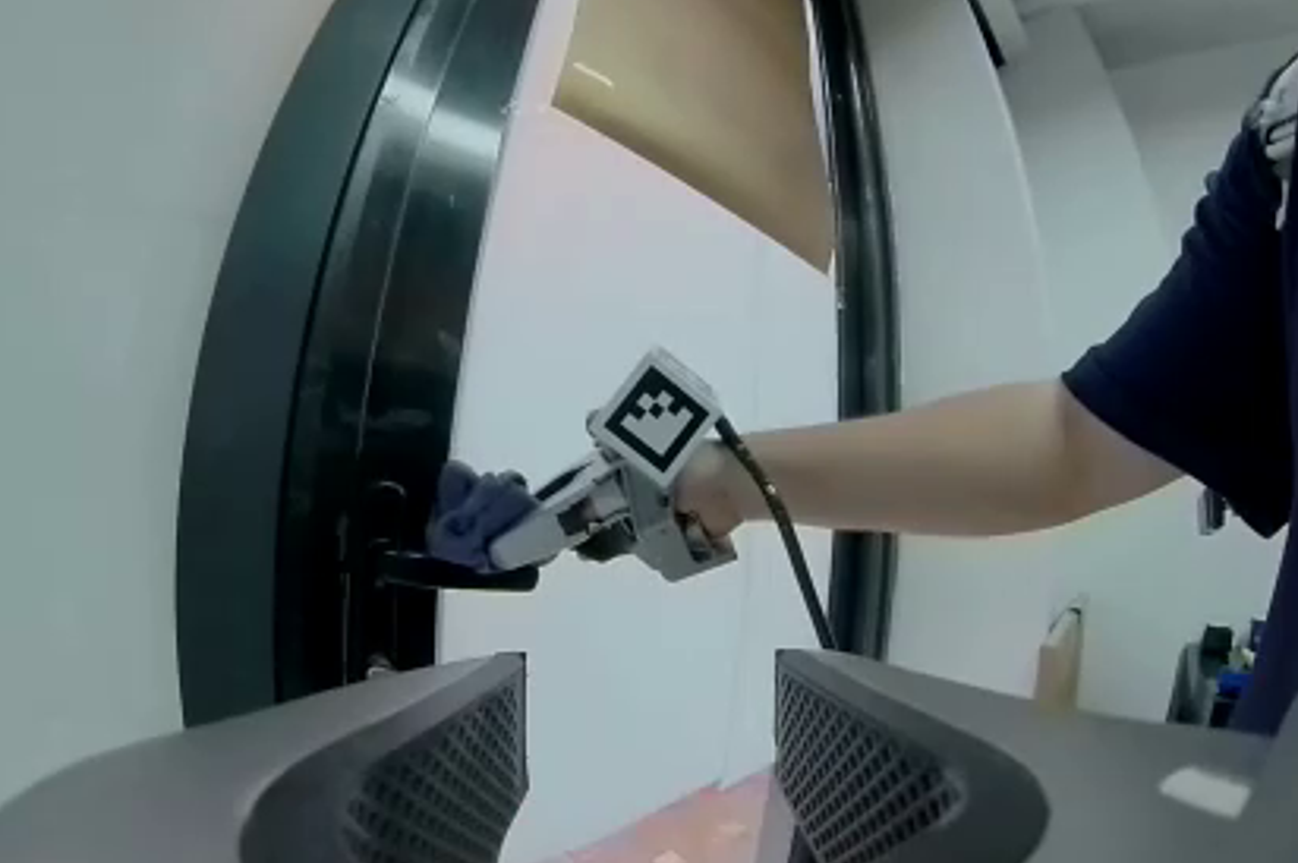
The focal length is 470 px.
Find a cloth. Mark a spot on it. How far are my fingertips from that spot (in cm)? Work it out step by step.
Where the fingertips would meet: pixel (677, 658), depth ≈ 11.0 cm
Cloth: pixel (470, 505), depth ≈ 33.5 cm
Ahead = object depth − fingertip depth = 33.5 − 11.0 = 22.5 cm
Right of the fingertips ≈ -13.5 cm
Down from the fingertips ≈ -0.5 cm
Distance = √(ahead² + right² + down²) = √(22.5² + (-13.5)² + (-0.5)²) = 26.2 cm
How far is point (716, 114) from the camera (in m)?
0.628
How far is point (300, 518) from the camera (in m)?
0.271
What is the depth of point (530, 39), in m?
0.429
